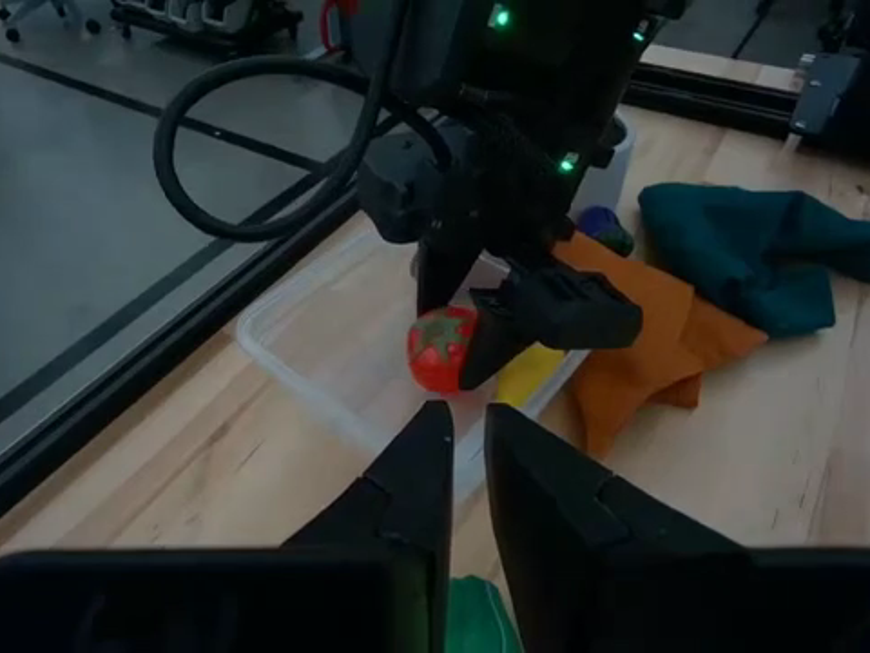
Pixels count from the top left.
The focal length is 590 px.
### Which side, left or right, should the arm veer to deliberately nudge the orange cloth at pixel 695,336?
right

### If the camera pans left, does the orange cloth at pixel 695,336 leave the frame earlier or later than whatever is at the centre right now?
earlier

